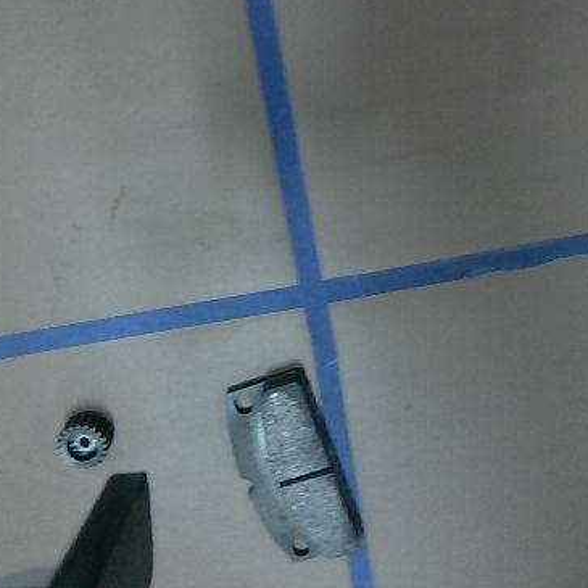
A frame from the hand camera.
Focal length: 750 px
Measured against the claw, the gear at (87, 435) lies left.
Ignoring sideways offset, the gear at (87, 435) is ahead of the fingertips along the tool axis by 0.146 m.
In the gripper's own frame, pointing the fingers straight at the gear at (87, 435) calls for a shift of 0.108 m to the left and 0.051 m down.
